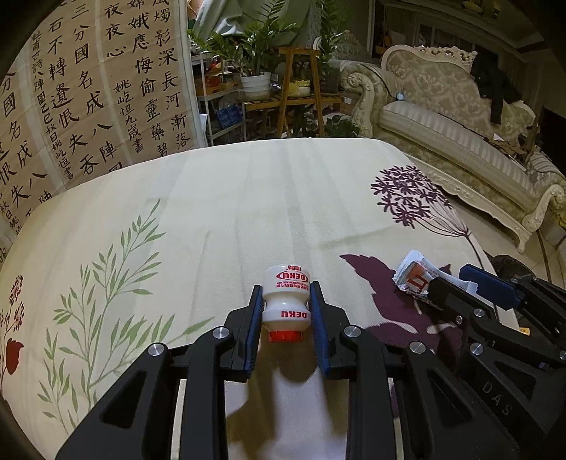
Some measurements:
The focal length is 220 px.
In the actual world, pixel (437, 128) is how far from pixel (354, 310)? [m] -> about 1.393 metres
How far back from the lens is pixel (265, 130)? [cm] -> about 116.5 centimetres
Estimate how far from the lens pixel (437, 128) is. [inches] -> about 37.4 inches
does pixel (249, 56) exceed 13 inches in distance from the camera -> yes
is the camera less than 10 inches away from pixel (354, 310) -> yes
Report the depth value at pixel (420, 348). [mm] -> about 61 millimetres
